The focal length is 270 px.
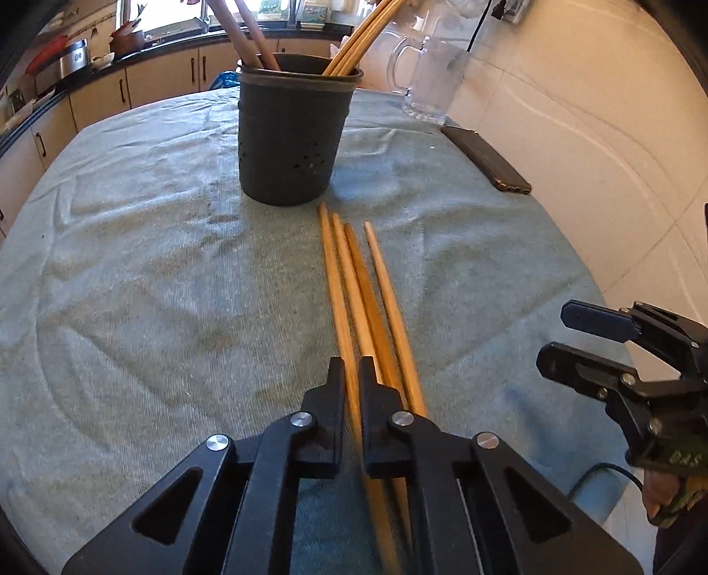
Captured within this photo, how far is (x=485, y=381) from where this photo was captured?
0.476 ft

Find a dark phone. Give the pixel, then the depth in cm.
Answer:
(487, 159), 31.8 cm

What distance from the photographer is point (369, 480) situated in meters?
0.103

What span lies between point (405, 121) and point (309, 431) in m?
0.415

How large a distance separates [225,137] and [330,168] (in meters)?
0.149

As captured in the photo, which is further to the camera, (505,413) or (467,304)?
(467,304)

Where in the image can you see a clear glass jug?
(429, 84)

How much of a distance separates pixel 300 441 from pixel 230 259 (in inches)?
4.79

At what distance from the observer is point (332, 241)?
0.576 feet

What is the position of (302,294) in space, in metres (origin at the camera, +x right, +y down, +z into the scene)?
(-0.028, 0.000, 0.152)

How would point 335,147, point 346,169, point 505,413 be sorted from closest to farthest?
point 505,413 → point 335,147 → point 346,169

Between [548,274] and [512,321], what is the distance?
0.099m

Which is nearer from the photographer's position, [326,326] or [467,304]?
[326,326]

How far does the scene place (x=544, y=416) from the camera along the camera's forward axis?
0.137m

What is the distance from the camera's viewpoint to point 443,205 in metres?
0.233

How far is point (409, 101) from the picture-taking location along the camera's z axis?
14.41 inches

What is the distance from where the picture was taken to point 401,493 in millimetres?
101

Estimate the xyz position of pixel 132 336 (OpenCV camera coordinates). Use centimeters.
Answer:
(-12.2, 2.3, 11.4)

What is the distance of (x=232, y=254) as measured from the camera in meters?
0.157

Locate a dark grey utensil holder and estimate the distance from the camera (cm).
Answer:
(292, 137), 14.3 cm
